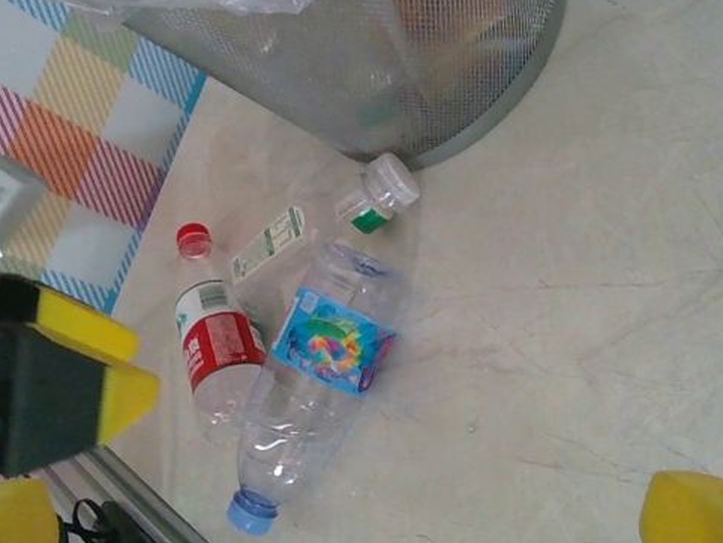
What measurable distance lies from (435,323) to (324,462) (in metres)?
0.123

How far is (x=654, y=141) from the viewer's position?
0.335 metres

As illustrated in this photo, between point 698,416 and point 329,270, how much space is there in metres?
0.220

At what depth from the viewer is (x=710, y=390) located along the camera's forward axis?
27.6 centimetres

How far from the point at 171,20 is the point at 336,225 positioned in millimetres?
204

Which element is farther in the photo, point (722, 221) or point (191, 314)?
point (191, 314)

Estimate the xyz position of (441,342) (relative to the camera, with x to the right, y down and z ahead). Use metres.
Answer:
(0.051, 0.046, 0.381)

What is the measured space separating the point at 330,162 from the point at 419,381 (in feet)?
0.744

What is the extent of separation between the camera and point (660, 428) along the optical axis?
0.284m

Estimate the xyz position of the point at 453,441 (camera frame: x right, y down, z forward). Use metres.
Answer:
(0.055, 0.102, 0.351)

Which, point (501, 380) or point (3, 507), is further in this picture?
point (501, 380)

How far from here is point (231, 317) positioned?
0.460 m

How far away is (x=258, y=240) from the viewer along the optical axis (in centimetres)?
44.6

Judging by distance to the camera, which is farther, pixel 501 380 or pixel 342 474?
pixel 342 474

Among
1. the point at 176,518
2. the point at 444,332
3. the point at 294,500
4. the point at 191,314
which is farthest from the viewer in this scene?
the point at 176,518

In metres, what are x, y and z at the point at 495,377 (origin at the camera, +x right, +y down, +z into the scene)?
(0.079, 0.062, 0.348)

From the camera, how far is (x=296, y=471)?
38.9 cm

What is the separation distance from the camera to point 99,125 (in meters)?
0.719

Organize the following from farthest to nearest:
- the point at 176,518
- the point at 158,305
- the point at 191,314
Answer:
1. the point at 158,305
2. the point at 176,518
3. the point at 191,314

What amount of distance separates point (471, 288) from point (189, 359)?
0.221 metres

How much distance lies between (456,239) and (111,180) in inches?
20.39

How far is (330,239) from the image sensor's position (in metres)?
0.450

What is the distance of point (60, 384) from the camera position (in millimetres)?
229
